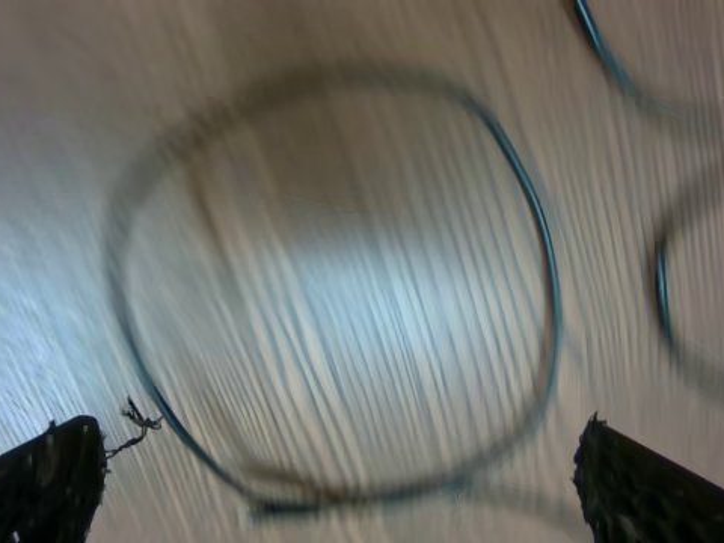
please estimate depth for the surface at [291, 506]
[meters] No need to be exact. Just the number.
0.26

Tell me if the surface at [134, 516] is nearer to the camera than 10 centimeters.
Nope.

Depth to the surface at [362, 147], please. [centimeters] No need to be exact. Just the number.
21

